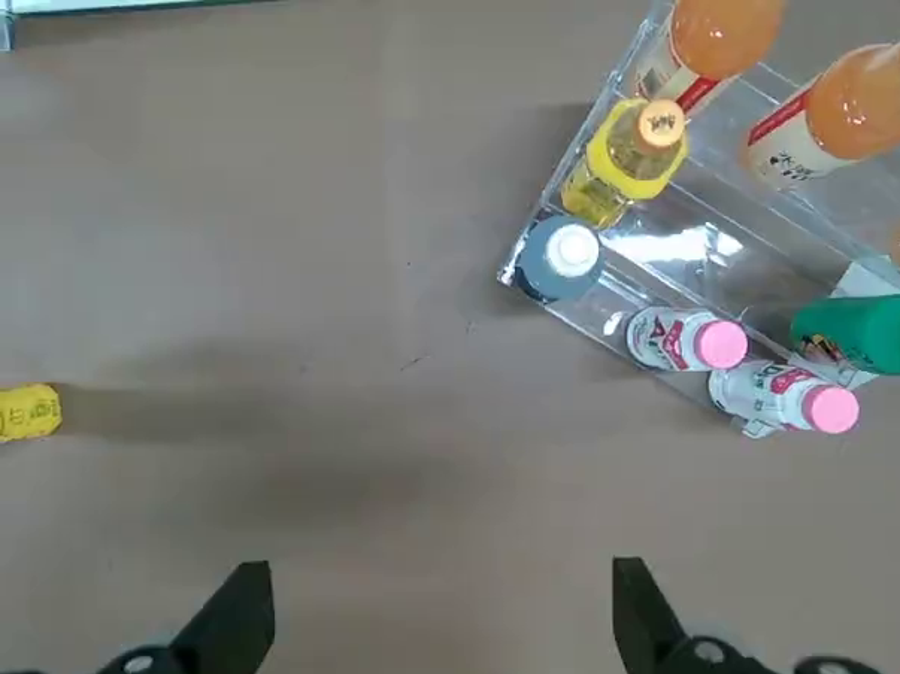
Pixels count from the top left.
After a horizontal flip of this frame, like a selfie preview, where would the paler yellow bottle near 635,152 appear: right or left?
left
After giving the photo a quarter turn to the left, is the gripper above or below the paler yellow bottle near 635,152?
below
If this photo were cropped to just its left half, would most of the orange bottle near 873,97 survive the crop?
no
After spinning the image half a turn, is the orange bottle near 873,97 on the left-hand side?
yes
